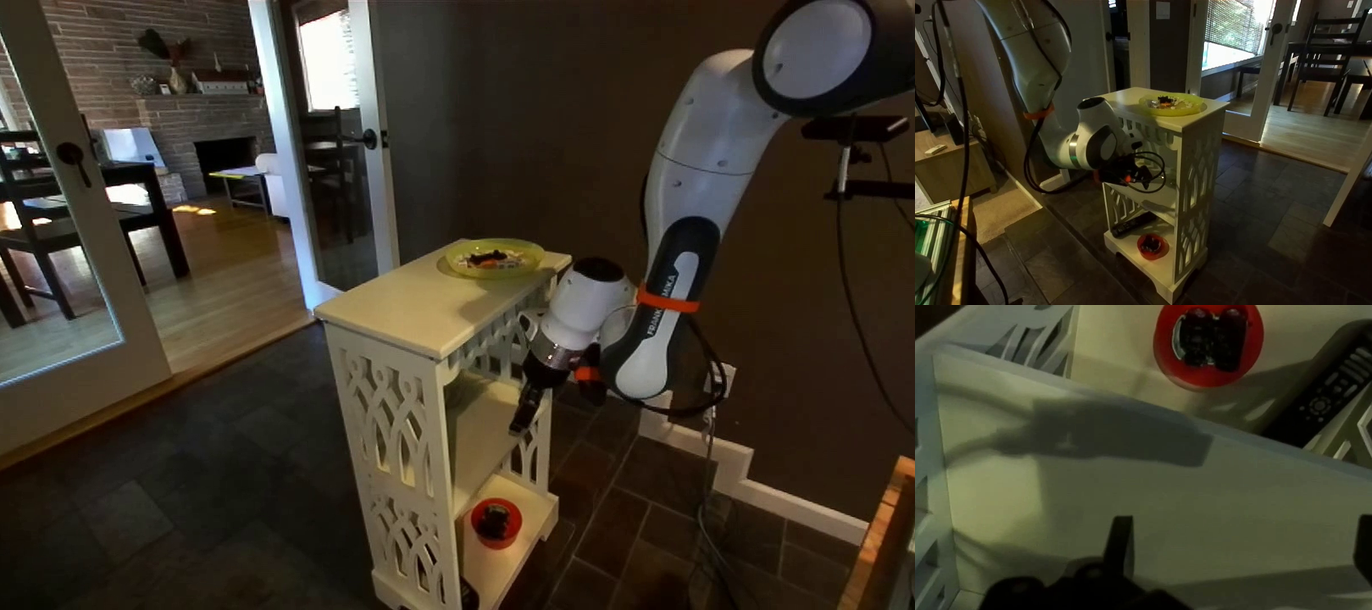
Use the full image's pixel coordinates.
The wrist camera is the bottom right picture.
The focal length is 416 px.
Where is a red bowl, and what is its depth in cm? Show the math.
Pixel: (1209, 374)
Opposite edges: (1154, 334), (1263, 334)
Size in the image = 1263 - 1154 = 109 px
True size ~ 12.1 cm
Depth = focal length * true size / size in the image = 416 * 12.1 / 109 = 46.2 cm
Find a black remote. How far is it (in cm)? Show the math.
Pixel: (1325, 391)
Opposite edges: (1316, 377), (1346, 406)
Size in the image = sqrt((1346 - 1316)**2 + (406 - 377)**2) = 42 px
True size ~ 5.3 cm
Depth = focal length * true size / size in the image = 416 * 5.3 / 42 = 52.5 cm
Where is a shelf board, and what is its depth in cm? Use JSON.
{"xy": [1200, 496], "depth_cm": 25.2}
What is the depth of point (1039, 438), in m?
0.238
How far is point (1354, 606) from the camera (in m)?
0.302
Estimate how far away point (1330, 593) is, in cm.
29.6
